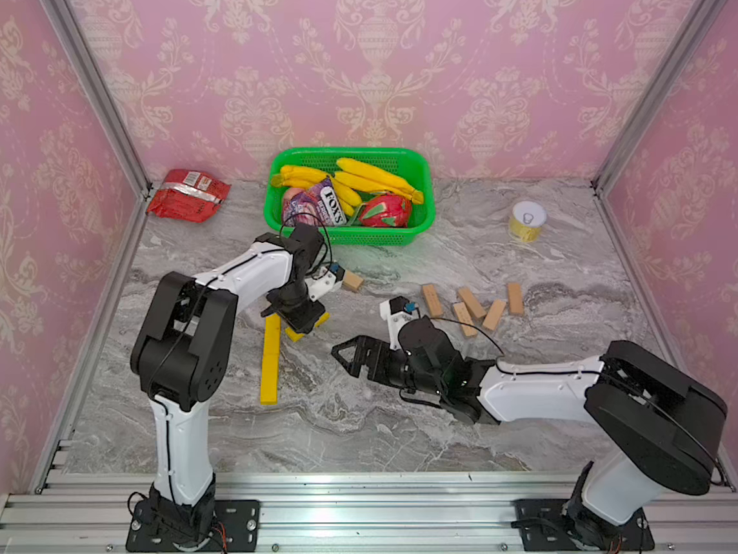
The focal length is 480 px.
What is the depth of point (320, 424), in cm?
85.9
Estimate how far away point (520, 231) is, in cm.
108.8
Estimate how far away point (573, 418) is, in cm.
53.9
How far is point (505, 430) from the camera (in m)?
0.848
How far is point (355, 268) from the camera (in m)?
1.071
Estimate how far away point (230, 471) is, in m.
0.810
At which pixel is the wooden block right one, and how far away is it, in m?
(433, 301), 1.001 m
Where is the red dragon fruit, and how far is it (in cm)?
(389, 209), 105.8 cm
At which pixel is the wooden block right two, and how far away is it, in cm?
(475, 308), 99.1 cm
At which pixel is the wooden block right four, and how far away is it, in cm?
(515, 289), 103.1 cm
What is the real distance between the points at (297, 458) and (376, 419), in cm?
15.3
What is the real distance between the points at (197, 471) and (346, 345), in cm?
28.7
